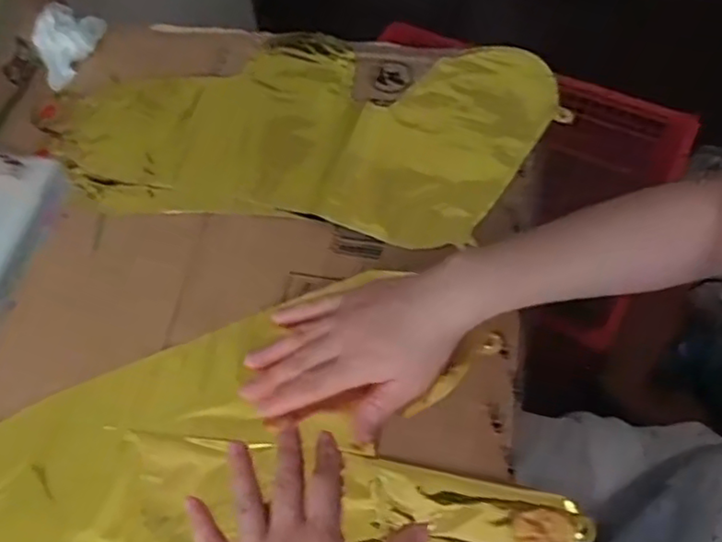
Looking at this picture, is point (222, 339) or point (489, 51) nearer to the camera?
point (222, 339)

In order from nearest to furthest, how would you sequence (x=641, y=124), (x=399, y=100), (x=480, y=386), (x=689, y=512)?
(x=689, y=512) → (x=480, y=386) → (x=399, y=100) → (x=641, y=124)

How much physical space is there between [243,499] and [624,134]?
0.778 metres

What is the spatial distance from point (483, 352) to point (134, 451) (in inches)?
9.60

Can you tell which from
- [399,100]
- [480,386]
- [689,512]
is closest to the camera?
[689,512]

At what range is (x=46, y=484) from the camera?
41.4 centimetres

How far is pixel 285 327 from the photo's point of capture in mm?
456

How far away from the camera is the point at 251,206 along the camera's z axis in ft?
1.673

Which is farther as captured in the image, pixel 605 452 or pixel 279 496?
pixel 605 452

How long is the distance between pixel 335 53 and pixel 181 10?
2.697 ft

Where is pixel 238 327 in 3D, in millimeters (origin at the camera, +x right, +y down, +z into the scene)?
(-88, 41, 464)

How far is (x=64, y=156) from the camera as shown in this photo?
54.8 centimetres

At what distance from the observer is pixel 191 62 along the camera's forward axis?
600 mm

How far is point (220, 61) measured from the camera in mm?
599

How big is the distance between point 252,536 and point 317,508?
0.133ft

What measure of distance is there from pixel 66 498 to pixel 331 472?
168 millimetres

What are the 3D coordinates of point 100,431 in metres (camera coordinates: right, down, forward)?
(-0.172, 0.106, 0.428)

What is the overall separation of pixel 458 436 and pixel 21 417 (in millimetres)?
291

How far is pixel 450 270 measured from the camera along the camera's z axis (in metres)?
0.430

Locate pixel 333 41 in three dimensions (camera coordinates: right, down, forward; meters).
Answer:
(-0.025, -0.211, 0.598)

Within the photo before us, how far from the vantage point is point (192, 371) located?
0.446 meters

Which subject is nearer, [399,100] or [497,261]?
[497,261]

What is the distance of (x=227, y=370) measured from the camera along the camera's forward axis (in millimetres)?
448
